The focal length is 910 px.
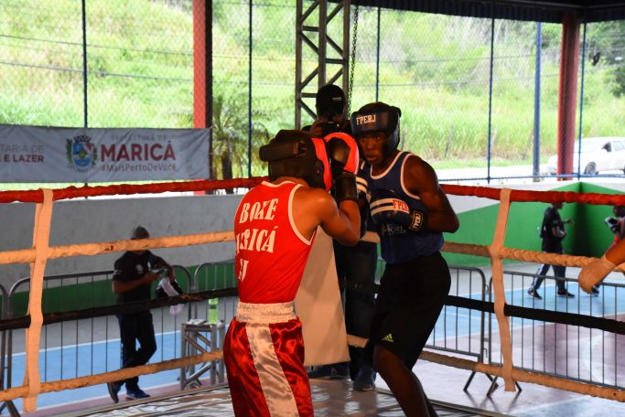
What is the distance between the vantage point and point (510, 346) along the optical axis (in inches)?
169

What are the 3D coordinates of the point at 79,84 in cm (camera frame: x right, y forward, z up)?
(-403, 1570, 214)

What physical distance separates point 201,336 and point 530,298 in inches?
259

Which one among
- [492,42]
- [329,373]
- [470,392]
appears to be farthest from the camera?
[492,42]

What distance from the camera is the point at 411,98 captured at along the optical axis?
820 inches

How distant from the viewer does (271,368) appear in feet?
10.5

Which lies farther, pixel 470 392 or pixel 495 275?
pixel 470 392

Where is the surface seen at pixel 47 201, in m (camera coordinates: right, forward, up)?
(-1.11, 3.79, 0.03)

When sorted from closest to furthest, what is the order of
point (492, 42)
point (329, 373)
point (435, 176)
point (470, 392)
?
point (435, 176)
point (329, 373)
point (470, 392)
point (492, 42)

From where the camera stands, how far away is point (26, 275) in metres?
10.6

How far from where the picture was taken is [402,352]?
3749 millimetres

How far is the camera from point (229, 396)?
4.82 m

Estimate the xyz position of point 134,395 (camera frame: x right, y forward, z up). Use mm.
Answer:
(-1444, 7349, -1514)

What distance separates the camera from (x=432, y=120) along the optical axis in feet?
68.1

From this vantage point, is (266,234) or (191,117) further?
(191,117)

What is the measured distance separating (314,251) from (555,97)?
1983 cm

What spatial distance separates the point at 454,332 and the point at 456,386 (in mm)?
2606

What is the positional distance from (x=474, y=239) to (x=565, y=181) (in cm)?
294

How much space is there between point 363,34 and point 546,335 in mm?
12700

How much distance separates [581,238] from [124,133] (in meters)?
9.93

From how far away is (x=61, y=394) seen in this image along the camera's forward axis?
7626 millimetres

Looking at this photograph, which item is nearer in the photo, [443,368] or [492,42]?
[443,368]

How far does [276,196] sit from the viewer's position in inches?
126
